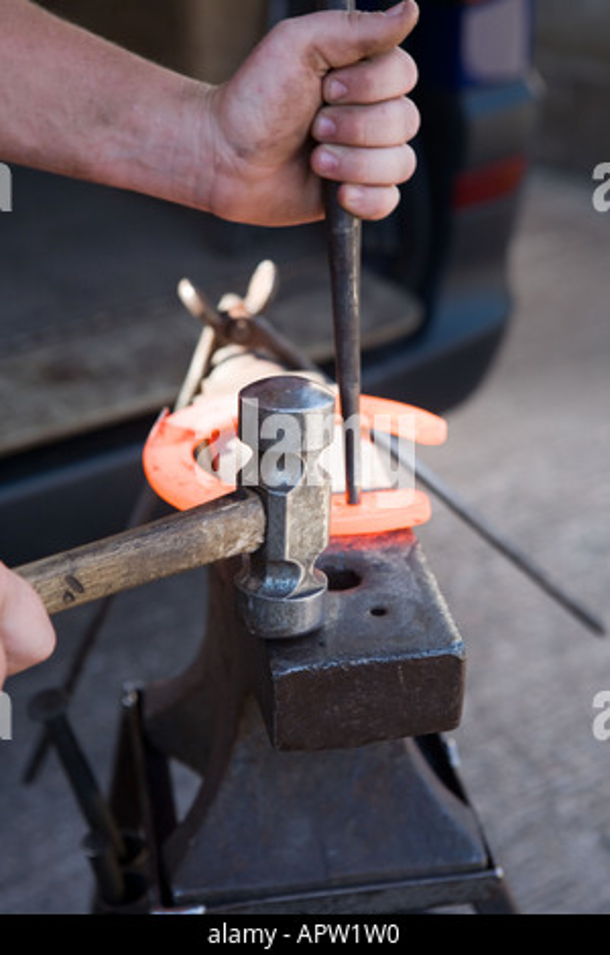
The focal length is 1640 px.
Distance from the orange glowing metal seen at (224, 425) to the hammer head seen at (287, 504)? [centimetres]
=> 14.6
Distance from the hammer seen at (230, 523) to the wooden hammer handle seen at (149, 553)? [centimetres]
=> 3.8
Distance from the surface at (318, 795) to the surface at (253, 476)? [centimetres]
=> 22.2
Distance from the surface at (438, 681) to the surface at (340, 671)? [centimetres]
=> 4.6
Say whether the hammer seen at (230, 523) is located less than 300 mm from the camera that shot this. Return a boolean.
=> False
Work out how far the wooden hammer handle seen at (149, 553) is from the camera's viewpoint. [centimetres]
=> 71.4
